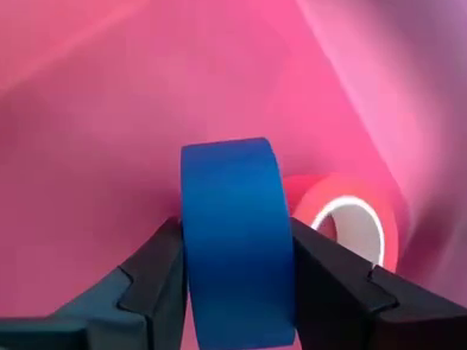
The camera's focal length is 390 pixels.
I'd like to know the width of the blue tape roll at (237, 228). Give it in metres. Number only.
0.024
